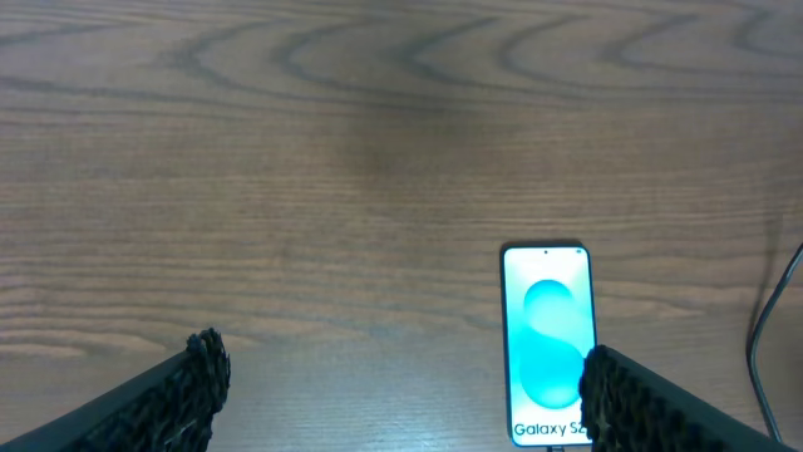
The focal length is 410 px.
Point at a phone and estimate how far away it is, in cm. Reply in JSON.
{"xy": [547, 294], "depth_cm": 33.4}
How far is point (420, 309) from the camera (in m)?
0.336
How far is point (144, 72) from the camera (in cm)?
35.9
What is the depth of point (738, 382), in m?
0.339
